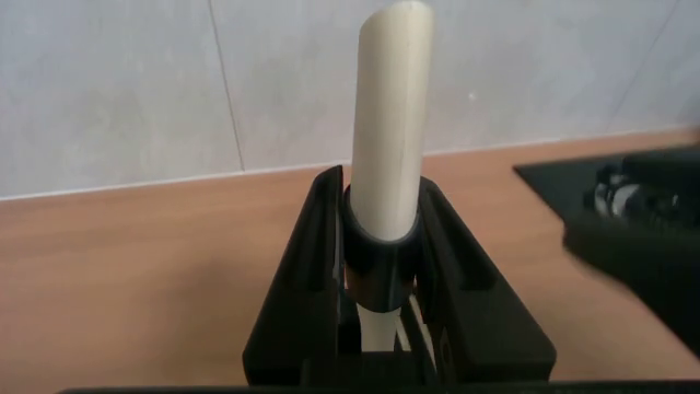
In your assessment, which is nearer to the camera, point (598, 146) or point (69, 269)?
point (69, 269)

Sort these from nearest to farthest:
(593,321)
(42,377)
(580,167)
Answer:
(42,377) < (593,321) < (580,167)

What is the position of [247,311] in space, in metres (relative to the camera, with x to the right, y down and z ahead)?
(-0.129, 0.138, 0.440)

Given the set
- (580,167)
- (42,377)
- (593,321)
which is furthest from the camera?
(580,167)

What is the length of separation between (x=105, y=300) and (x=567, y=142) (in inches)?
37.70

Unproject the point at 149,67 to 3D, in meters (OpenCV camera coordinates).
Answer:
(-0.304, -0.200, 0.529)

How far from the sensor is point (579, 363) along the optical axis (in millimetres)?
419

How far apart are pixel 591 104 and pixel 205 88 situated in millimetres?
832

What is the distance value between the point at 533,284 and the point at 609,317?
10.1 cm

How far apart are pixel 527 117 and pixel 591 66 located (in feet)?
0.52

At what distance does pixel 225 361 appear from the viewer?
39.1 centimetres

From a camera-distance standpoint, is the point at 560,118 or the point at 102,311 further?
the point at 560,118

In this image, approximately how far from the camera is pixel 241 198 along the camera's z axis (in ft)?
1.97

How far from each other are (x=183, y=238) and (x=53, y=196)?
256 millimetres

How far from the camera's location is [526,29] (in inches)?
25.27

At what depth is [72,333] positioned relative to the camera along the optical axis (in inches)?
15.82

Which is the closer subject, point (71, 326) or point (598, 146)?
point (71, 326)

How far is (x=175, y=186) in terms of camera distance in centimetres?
61.1

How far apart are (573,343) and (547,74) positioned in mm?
537

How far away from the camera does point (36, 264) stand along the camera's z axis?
0.47 metres

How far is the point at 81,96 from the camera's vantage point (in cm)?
53.2

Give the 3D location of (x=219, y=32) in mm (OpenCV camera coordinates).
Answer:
(-195, -248, 520)

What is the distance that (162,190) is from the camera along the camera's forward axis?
599 millimetres
